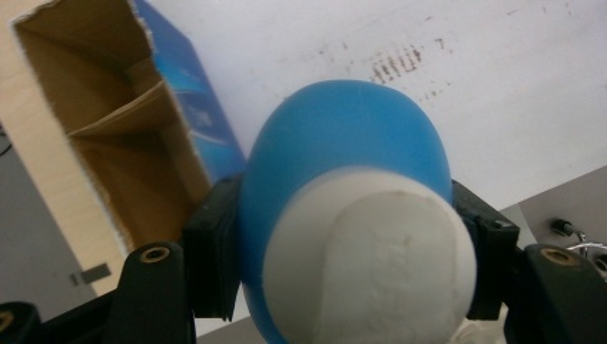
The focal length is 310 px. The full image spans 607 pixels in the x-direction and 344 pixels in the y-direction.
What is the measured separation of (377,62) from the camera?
1.332ft

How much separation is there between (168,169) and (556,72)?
518 millimetres

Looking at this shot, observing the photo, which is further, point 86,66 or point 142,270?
point 86,66

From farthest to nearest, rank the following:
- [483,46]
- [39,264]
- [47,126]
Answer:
[39,264] > [47,126] > [483,46]

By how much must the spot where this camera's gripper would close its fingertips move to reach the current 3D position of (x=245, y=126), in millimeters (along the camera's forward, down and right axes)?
(306, -69, -88)

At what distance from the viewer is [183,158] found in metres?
0.416

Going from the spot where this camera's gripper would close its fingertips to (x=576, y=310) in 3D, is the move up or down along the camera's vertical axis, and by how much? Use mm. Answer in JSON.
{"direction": "down", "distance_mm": 17}

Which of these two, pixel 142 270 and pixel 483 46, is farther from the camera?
pixel 483 46

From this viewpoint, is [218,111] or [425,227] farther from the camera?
[218,111]

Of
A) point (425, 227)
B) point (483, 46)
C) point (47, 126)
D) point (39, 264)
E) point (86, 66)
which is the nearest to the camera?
point (425, 227)

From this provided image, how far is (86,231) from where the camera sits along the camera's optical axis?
46.2 cm

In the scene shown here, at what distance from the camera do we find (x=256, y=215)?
0.259 feet

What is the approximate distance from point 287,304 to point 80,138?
291 mm

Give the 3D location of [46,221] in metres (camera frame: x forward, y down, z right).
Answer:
(1.145, 0.182, -0.956)

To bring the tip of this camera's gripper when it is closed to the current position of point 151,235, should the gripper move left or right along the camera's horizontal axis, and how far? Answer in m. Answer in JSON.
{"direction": "left", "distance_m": 0.162}

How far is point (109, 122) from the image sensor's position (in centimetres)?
27.0

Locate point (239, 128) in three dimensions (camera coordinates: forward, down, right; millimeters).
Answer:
(419, -59, -86)

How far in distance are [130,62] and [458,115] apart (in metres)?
0.436

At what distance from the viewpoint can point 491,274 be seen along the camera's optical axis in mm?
76

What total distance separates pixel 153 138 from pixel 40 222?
111.5 centimetres

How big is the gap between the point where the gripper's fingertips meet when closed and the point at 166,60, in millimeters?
233

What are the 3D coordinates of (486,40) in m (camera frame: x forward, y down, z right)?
(0.398, -0.170, 0.235)

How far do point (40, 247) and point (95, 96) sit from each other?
1.195 meters

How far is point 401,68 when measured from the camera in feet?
1.333

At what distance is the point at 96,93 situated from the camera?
32.7 cm

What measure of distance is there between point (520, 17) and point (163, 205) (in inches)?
19.58

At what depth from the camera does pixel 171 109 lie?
33.5 centimetres
